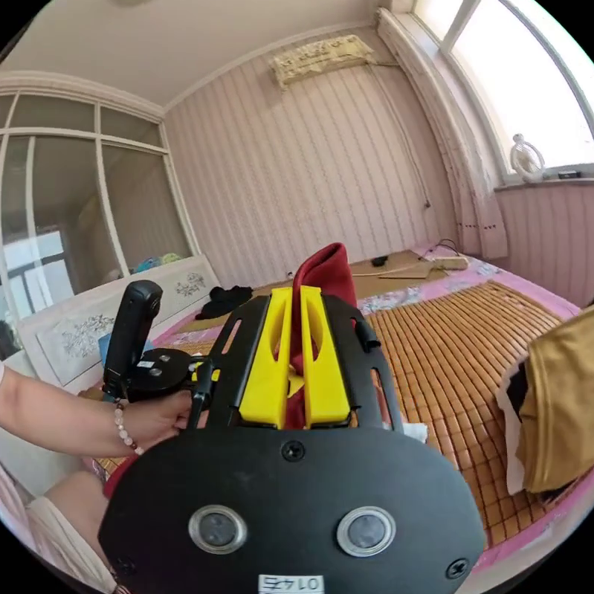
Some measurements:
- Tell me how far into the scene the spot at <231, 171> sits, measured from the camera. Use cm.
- Around 189.8 cm.
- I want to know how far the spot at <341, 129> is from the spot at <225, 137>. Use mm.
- Around 1228 mm.
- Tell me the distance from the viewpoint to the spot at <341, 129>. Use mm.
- Around 1590 mm.
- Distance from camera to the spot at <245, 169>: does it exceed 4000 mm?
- No.
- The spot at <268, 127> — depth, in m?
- Around 1.683 m.
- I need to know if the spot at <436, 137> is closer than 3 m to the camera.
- Yes.
